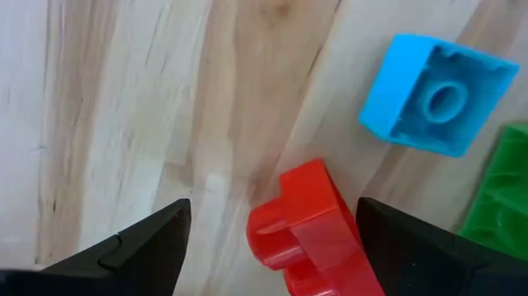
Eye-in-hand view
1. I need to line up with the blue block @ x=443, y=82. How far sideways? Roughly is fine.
5 cm to the right to line up with the blue block @ x=443, y=82.
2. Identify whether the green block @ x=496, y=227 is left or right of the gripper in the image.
Looks like right.
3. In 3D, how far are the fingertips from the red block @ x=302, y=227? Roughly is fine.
roughly 2 cm
